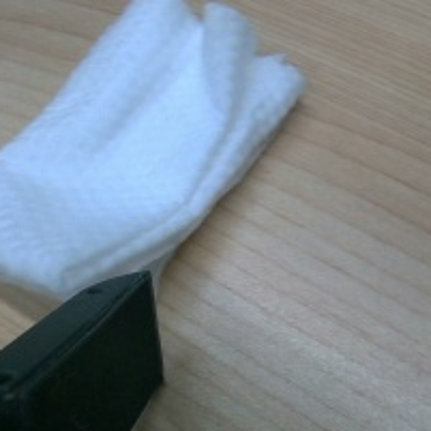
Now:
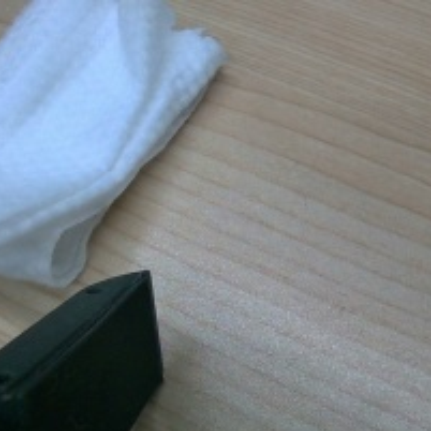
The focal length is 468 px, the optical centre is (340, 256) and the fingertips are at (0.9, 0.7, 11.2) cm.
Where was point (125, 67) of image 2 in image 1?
[206, 94]
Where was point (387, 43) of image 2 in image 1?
out of view
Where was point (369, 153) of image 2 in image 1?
out of view
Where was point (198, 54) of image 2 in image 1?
[279, 84]
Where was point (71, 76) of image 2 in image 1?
[152, 100]
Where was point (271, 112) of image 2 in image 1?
[349, 148]
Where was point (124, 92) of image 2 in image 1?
[204, 121]
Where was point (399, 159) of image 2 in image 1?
out of view
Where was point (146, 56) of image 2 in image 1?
[229, 86]
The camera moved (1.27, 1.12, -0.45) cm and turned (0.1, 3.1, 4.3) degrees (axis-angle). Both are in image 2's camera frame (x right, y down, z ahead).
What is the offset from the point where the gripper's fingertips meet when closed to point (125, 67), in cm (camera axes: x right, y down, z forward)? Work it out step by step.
Match in image 1: (206, 94)
Lens distortion: small
With the camera's turn undone = (206, 94) rotated by (-0.1, -3.1, -4.3) degrees = (166, 104)
Shift in x = 166 - 125 = 41 px
Pixels from centre = 166 - 340 = -174 px
Depth = (focal length * move right - pixels from centre * move ahead) / shift = (468 * 1.27 - (-174) * (-0.45)) / 41 = (594.36 - 78.3) / 41 = 516.06 / 41 = 12.6 cm
Right of the camera = (x - centre x) * depth / focal length = (125 - 340) * 12.6 / 468 = -5.8 cm
Down from the camera = (y - centre y) * depth / focal length = (67 - 256) * 12.6 / 468 = -5.1 cm
From the fingertips = (right, down, depth) - fingertips = (-5.8, -5.1, 12.6) - (0.9, 0.7, 11.2) = (-6.7, -5.8, 1.4) cm
Between the fingers? no
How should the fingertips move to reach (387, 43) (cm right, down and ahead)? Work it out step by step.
Match in image 1: out of view, so can't triangulate
Estimated depth ~ 13.9 cm
Right of the camera = (x - centre x) * depth / focal length = (387 - 340) * 13.9 / 468 = 1.4 cm
Down from the camera = (y - centre y) * depth / focal length = (43 - 256) * 13.9 / 468 = -6.3 cm
From the fingertips = (right, down, depth) - fingertips = (1.4, -6.3, 13.9) - (0.9, 0.7, 11.2) = (0.5, -7.0, 2.7) cm
Between the fingers? no
